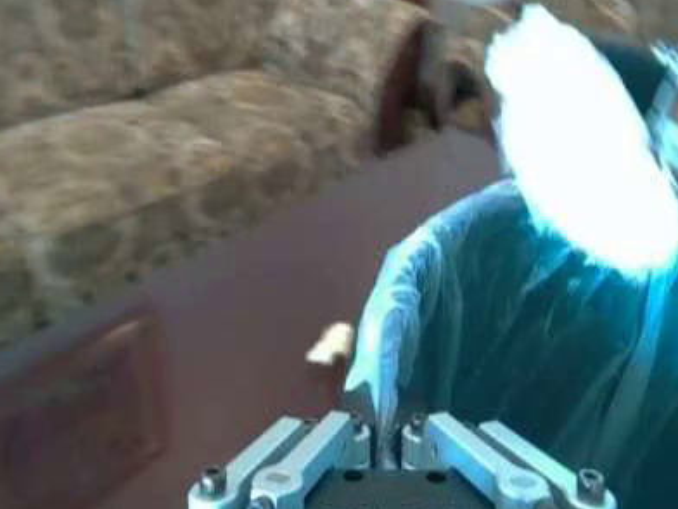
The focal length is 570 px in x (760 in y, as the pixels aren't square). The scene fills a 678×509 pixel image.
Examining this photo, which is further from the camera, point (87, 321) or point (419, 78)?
point (419, 78)

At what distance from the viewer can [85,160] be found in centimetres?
144.0

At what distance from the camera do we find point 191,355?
0.850 meters

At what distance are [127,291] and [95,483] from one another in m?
0.347

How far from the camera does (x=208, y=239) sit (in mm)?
1481

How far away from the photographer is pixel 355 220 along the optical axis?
117.3cm

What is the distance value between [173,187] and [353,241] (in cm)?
53.7

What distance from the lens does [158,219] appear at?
1374 mm

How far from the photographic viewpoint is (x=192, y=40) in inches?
77.38

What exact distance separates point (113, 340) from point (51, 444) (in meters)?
0.175

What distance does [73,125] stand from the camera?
1622 millimetres

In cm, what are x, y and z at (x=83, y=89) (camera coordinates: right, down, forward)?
(-78.9, -38.6, 174.7)

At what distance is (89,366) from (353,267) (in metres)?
0.452

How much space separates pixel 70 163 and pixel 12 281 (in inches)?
12.60

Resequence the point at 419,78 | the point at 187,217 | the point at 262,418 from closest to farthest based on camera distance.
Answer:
the point at 262,418, the point at 187,217, the point at 419,78

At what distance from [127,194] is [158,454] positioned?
76.0 cm

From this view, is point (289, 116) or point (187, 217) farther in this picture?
point (289, 116)

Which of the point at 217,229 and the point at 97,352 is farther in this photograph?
the point at 217,229

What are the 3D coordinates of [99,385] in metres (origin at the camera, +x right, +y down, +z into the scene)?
(-0.331, 0.135, 0.795)

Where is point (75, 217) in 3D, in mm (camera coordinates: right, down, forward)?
(-587, -64, 1268)

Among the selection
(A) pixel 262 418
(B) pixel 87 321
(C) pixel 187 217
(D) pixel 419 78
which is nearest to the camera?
(A) pixel 262 418

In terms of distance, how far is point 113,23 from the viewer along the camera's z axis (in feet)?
5.932

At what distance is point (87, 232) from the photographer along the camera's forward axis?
1.273 meters
